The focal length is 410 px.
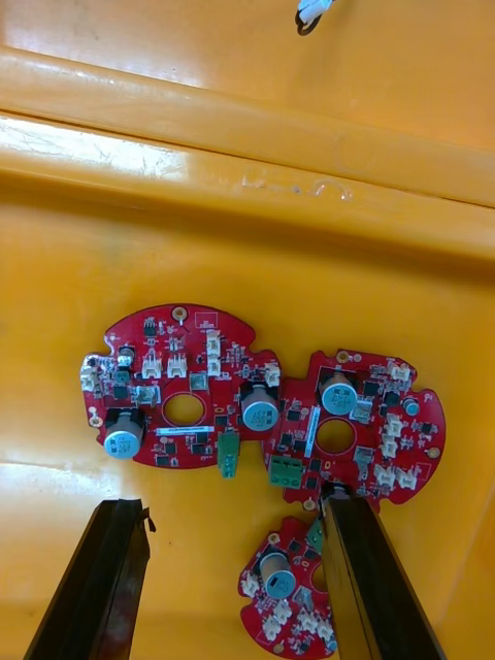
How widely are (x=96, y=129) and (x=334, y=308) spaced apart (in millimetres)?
128

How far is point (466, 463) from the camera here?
8.77 inches

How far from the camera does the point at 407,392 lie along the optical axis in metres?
0.196

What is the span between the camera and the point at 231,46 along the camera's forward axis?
16.3 cm

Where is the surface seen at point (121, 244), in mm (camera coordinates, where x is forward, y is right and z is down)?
(178, -51, -33)

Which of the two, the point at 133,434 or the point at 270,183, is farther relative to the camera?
the point at 133,434

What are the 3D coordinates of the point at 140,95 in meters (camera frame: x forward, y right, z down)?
(0.109, -0.026, -0.061)

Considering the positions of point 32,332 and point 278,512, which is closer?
point 32,332

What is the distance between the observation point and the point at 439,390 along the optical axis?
210 millimetres

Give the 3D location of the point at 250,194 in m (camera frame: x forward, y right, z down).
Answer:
(0.117, 0.004, -0.036)

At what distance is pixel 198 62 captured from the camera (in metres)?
0.163

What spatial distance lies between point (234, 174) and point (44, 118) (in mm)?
53

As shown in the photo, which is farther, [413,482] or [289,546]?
[289,546]

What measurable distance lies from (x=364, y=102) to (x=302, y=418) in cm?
14.7

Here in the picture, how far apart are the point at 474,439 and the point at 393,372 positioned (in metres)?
0.077

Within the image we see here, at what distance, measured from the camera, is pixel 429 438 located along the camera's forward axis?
20.0 cm

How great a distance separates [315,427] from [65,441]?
125 mm

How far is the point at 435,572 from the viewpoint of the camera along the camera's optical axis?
0.798ft

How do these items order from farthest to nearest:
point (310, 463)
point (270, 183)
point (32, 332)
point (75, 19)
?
point (310, 463), point (32, 332), point (75, 19), point (270, 183)

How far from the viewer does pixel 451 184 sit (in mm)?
121

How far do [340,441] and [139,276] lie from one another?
130 mm

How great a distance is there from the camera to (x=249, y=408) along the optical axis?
0.579ft

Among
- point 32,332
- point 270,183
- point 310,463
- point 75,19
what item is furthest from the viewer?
point 310,463
